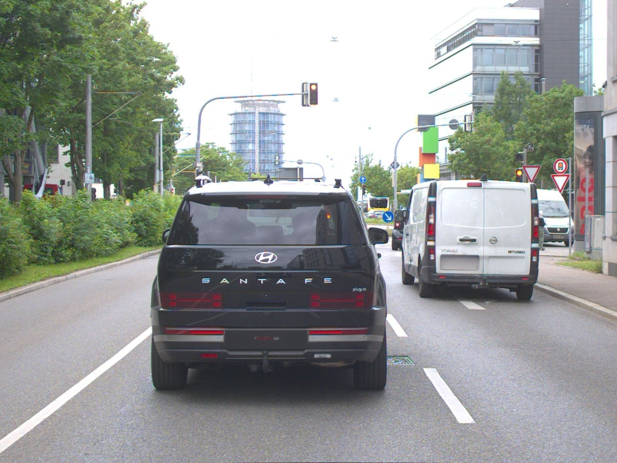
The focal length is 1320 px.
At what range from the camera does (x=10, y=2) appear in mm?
38810

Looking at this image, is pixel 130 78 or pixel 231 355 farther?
pixel 130 78

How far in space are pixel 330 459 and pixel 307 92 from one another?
46.4 meters

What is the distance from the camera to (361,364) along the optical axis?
9.58 meters

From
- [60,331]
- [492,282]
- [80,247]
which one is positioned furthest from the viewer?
[80,247]

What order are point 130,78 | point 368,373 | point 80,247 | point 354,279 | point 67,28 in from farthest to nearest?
point 130,78
point 67,28
point 80,247
point 368,373
point 354,279

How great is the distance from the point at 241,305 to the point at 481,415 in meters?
1.97

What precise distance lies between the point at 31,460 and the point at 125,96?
62.3 metres

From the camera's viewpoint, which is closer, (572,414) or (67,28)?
(572,414)

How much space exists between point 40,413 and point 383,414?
2570 millimetres

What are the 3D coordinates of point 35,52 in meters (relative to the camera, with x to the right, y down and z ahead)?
(-9.66, -6.28, 46.78)

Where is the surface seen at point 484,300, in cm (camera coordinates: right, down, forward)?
(285, 111, 2142)

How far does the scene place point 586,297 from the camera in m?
21.2

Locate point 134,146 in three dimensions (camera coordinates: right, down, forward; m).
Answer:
(-10.27, -4.97, 78.23)

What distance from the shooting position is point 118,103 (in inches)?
2743

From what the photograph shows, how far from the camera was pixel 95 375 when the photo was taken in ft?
39.6

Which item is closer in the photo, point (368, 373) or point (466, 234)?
point (368, 373)

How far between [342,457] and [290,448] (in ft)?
1.27

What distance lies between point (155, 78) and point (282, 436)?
212 ft

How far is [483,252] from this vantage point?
813 inches

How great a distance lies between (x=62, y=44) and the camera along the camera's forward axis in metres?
47.0

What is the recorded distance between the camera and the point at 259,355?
31.5 feet

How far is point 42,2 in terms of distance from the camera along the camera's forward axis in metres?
45.7
